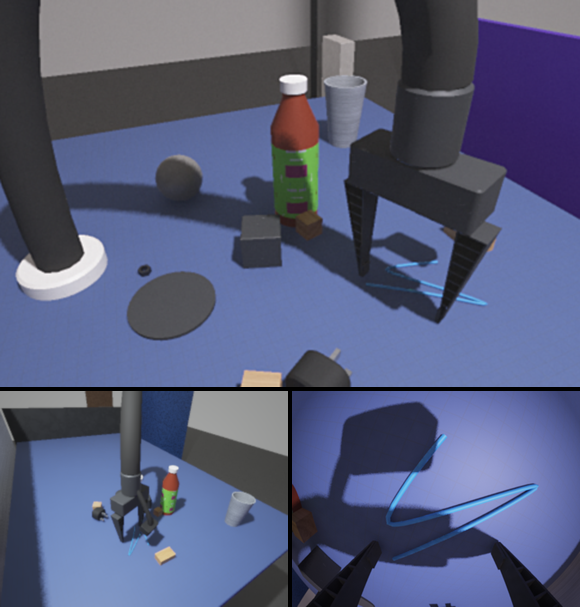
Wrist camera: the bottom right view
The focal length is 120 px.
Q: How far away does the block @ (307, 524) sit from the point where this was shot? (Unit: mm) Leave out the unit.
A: 67
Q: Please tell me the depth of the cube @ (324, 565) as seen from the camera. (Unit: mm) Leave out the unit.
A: 81
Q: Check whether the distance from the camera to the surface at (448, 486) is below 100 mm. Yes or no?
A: yes
